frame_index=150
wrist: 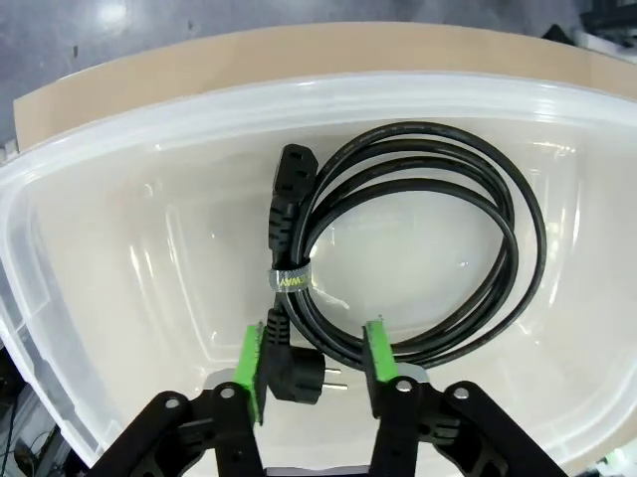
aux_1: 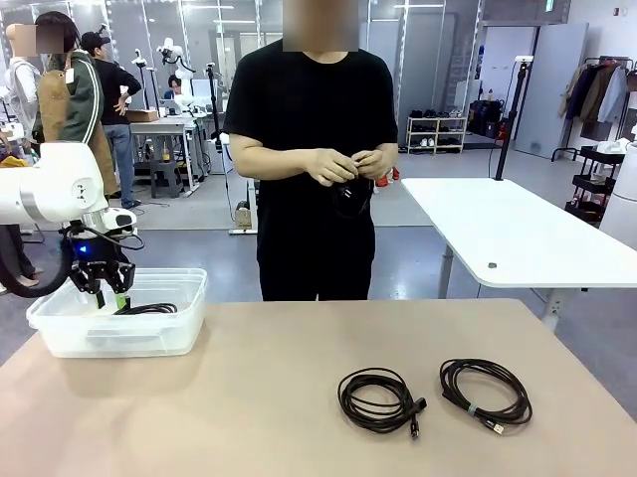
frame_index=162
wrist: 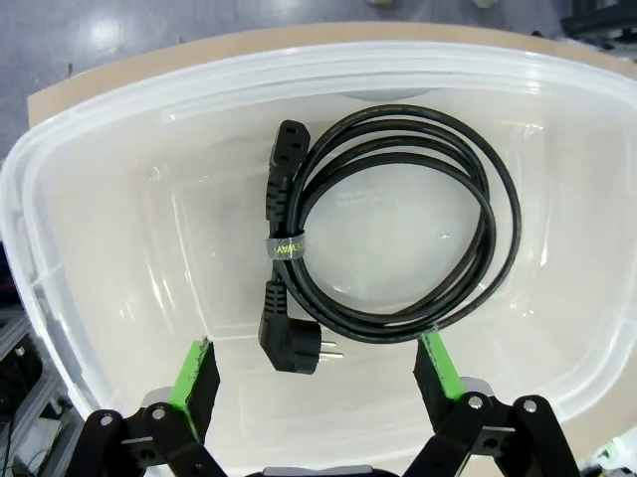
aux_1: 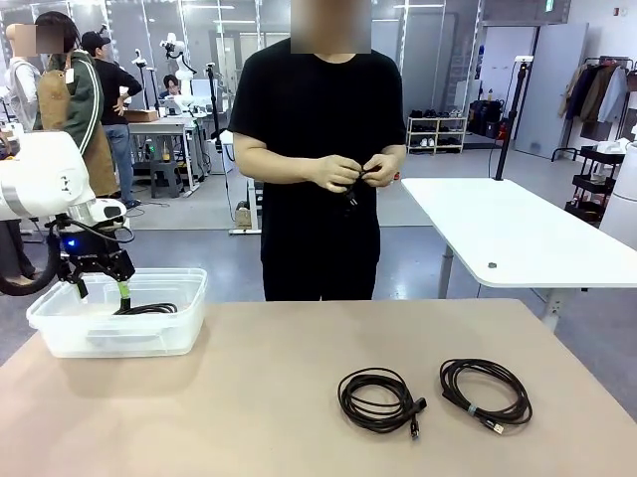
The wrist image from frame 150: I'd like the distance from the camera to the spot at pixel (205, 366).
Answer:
From the look of it, the spot at pixel (205, 366) is 9.4 inches from the camera.
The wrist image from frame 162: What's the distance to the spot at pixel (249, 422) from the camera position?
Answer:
The spot at pixel (249, 422) has a depth from the camera of 8.5 inches.
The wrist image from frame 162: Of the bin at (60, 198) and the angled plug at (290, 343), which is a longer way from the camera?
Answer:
Ranking the bin at (60, 198) and the angled plug at (290, 343) by depth, the farther comes out as the angled plug.
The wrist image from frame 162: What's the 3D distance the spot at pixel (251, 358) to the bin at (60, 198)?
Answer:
In the real scene, the spot at pixel (251, 358) and the bin at (60, 198) are separated by 6.9 inches, point to point.
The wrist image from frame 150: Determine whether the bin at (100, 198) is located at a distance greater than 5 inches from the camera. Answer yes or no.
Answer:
Yes.
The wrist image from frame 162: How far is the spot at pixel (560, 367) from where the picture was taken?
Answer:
The depth at the spot at pixel (560, 367) is 8.2 inches.
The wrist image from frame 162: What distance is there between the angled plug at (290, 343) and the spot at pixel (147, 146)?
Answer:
The estimated distance from the spot at pixel (147, 146) to the angled plug at (290, 343) is 5.8 inches.
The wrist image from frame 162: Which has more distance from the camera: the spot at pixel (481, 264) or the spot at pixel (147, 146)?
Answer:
Between the spot at pixel (147, 146) and the spot at pixel (481, 264), the one lying at greater depth is the spot at pixel (481, 264).
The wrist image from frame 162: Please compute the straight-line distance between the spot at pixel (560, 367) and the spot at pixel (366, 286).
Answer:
The spot at pixel (560, 367) and the spot at pixel (366, 286) sit about 6.2 inches from each other.
